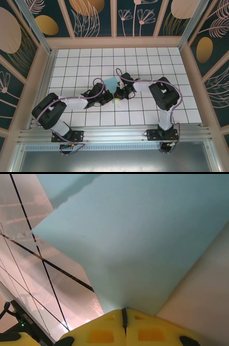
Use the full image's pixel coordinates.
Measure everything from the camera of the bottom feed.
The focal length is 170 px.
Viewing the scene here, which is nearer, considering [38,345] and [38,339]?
[38,345]

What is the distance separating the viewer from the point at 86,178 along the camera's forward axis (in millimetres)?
68

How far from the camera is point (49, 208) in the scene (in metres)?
0.101

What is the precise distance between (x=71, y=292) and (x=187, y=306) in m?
0.101

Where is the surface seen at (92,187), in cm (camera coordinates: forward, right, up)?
(6.9, -0.9, 2.9)

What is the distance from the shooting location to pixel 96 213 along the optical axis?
2.91 inches

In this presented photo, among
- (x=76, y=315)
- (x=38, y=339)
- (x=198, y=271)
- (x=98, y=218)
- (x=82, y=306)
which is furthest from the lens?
(x=38, y=339)

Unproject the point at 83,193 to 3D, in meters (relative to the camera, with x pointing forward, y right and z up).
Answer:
(0.074, -0.013, 0.029)

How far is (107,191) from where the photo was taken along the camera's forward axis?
64 mm

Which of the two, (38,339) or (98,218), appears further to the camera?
(38,339)

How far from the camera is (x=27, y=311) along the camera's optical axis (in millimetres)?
396

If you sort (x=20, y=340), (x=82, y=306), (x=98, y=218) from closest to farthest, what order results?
1. (x=98, y=218)
2. (x=20, y=340)
3. (x=82, y=306)

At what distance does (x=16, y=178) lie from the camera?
11.2cm

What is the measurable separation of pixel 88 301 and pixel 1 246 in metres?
0.201

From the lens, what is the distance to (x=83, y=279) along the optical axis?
11.4 cm

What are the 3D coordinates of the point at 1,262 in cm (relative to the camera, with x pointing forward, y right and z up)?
(32.3, -20.9, -0.5)

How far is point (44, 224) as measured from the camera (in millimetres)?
116

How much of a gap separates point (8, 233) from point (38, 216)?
0.326 feet

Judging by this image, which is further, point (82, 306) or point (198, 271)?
point (82, 306)

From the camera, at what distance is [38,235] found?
0.436ft

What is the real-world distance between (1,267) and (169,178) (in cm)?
39.6

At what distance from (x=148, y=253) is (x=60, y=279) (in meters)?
0.101

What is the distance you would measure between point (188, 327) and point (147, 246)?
3.7 centimetres
